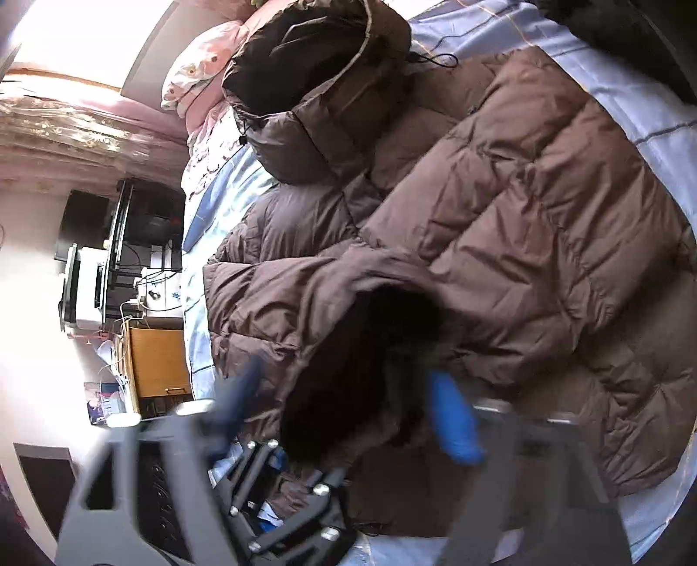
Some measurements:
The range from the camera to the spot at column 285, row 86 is 31.7 cm.
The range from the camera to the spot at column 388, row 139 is 26.1 cm.
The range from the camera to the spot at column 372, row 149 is 27.1 cm.
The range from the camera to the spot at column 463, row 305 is 16.3 cm.
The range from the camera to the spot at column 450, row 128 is 22.4 cm.
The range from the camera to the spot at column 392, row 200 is 20.4 cm.
